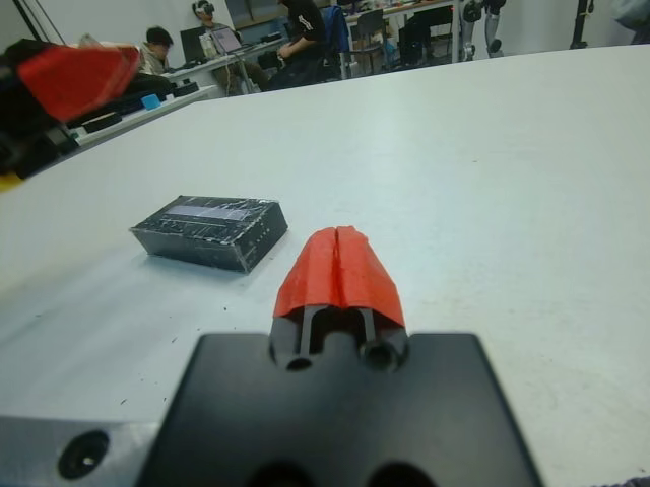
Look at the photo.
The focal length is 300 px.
| distance camera to the spot at [298, 242] | 226 millimeters |
| true distance the spot at [587, 159] to the spot at [427, 203] | 132 millimeters |
| lens-to-spot at [391, 25] distance | 3114 millimeters |
